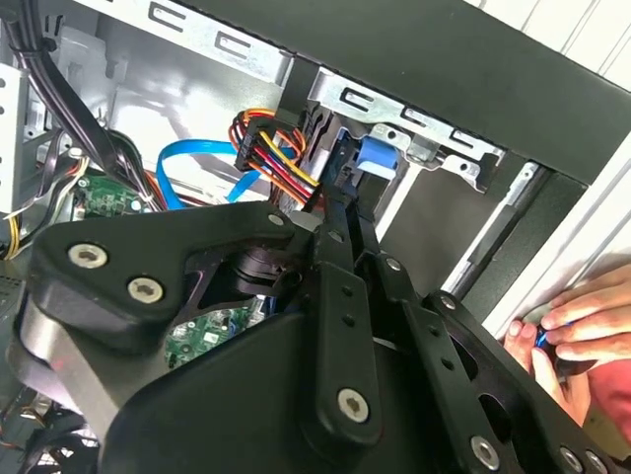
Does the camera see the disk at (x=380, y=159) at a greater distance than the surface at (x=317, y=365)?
Yes.
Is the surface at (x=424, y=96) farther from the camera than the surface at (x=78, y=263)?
Yes.
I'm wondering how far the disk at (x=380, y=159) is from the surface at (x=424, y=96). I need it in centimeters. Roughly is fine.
3 centimetres.
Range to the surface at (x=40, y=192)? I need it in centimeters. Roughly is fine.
24 centimetres.
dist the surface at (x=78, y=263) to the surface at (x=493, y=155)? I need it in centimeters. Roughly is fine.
15 centimetres.
